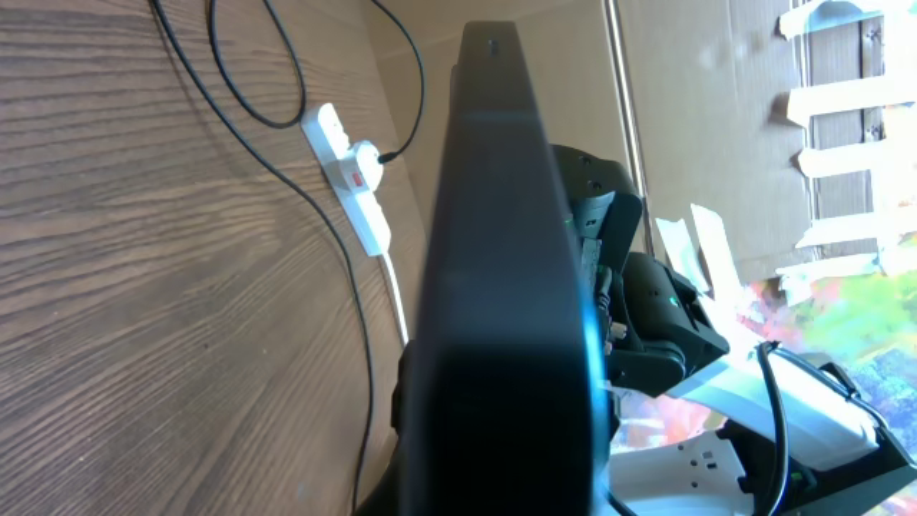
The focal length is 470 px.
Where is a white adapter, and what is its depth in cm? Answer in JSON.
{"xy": [351, 165], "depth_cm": 54.4}
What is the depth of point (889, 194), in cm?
83.7
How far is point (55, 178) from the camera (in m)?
0.240
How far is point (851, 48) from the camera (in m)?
0.781
